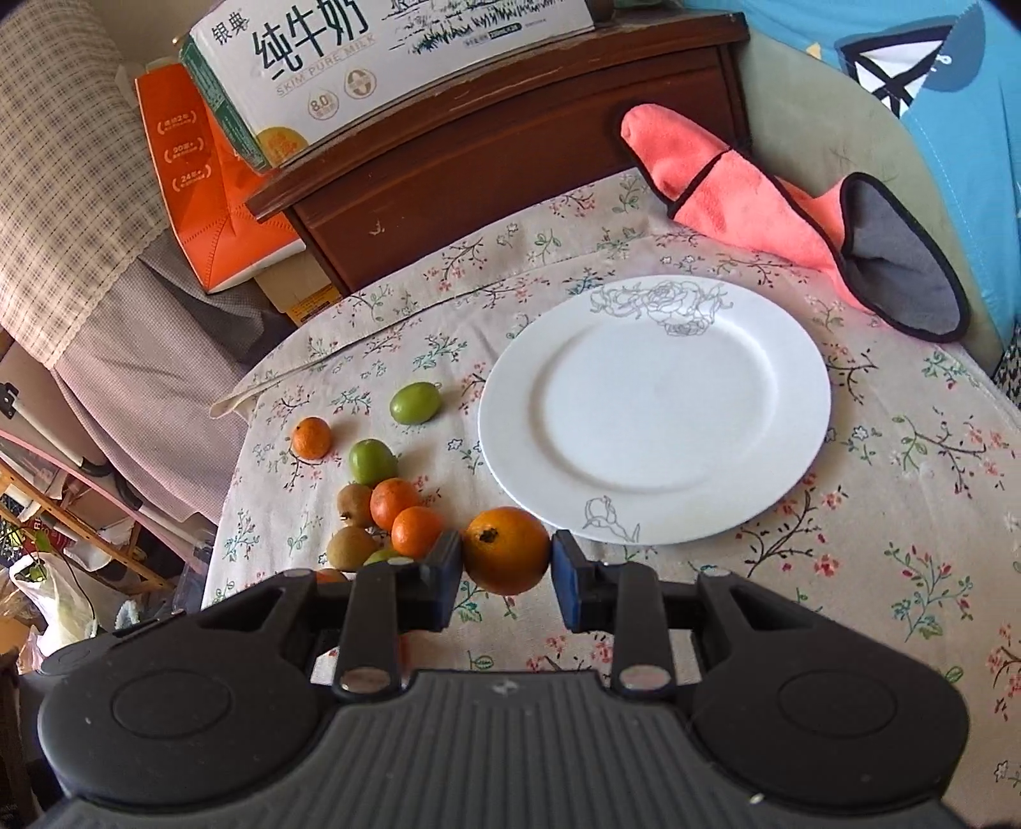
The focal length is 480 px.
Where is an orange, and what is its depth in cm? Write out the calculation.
Location: (505, 539)
Edges: (506, 506), (506, 595)
Size in pixels = 595 − 506 = 89 px
Actual size ≈ 2.6 cm
Distance from the camera = focal length × actual size ÷ size in pixels = 480 × 2.6 ÷ 89 = 14.0 cm
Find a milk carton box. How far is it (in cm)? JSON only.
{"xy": [285, 73], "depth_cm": 33.0}
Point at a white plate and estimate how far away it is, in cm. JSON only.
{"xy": [657, 410], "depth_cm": 26.4}
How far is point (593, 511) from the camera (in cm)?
22.7
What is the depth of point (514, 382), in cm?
30.9
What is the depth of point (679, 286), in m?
0.314
